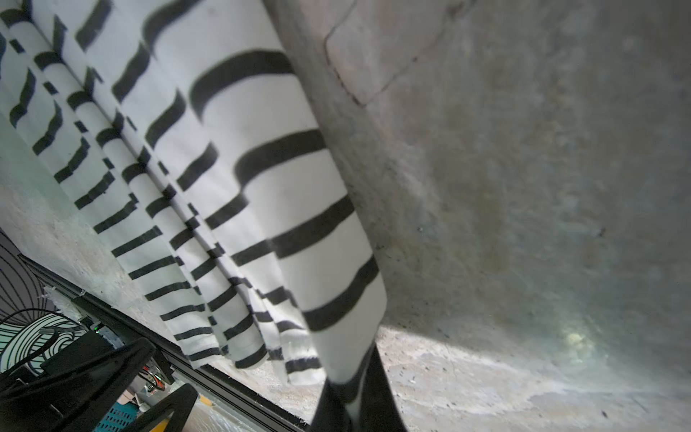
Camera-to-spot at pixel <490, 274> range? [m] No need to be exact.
About 0.07 m
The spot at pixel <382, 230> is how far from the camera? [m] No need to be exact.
About 0.08 m
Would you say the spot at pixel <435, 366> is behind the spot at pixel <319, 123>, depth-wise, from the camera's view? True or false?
True
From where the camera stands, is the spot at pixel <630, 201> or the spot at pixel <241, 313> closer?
The spot at pixel <630, 201>
